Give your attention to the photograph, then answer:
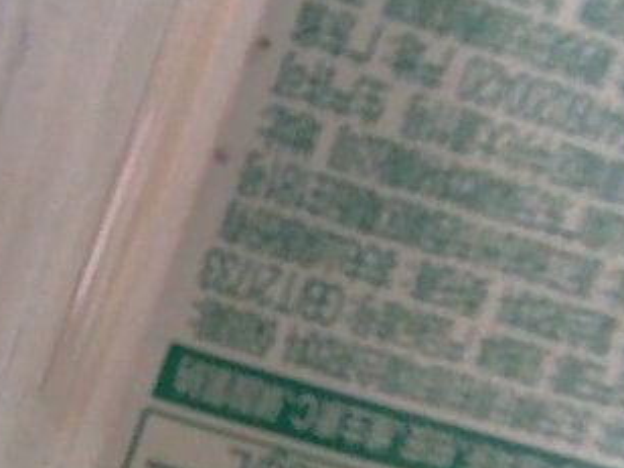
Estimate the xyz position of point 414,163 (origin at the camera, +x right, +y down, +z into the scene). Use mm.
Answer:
(6, -4, 52)

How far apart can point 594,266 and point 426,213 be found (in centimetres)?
1.1

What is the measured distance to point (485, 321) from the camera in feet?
0.176

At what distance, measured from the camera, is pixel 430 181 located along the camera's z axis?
0.171 ft

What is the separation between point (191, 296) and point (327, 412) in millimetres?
12

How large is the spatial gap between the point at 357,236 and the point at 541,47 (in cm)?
1.6

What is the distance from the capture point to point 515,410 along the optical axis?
0.055m

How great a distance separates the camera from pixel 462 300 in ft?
0.175

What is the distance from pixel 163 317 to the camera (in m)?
0.052

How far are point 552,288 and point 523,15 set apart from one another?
0.017 metres

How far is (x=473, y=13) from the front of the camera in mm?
51

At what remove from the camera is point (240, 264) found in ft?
0.170

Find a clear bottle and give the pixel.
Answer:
[359,238]

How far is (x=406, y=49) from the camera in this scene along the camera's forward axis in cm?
5.1

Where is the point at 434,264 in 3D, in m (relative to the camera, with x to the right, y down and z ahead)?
(0.008, 0.002, 0.053)
